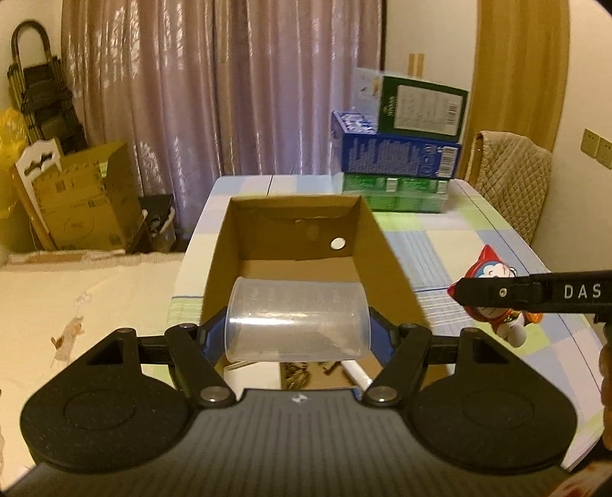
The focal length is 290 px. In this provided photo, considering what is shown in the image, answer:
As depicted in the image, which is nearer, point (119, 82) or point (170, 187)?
point (119, 82)

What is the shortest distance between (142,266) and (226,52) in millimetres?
1061

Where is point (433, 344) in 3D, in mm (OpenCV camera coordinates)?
(47, 36, 88)

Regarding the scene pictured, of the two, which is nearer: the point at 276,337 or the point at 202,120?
the point at 276,337

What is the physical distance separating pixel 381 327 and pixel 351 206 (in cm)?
35.1

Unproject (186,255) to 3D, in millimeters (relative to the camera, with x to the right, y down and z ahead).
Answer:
(-217, 25, 517)

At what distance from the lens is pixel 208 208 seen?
65.7 cm

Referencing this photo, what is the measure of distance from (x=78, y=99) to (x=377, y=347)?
6.584 ft

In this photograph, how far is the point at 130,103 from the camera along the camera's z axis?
128.1cm

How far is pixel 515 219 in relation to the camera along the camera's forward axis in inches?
33.40

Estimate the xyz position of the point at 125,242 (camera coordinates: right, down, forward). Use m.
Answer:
(-0.722, 0.000, 1.029)

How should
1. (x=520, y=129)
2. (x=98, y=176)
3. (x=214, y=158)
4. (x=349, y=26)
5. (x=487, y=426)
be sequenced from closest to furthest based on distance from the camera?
(x=487, y=426) → (x=520, y=129) → (x=98, y=176) → (x=349, y=26) → (x=214, y=158)

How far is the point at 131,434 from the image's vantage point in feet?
0.133

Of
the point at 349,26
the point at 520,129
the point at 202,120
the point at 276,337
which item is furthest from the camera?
the point at 202,120

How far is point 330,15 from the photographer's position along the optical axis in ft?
3.666

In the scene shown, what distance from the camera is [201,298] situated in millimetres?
437

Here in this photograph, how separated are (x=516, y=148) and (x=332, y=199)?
0.769 m

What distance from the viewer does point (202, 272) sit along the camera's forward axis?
483 mm

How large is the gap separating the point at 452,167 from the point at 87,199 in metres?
1.200

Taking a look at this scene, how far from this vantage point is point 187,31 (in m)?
1.106

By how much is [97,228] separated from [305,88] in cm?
120.5

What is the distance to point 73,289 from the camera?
2.539 ft

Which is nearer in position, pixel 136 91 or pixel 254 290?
pixel 254 290
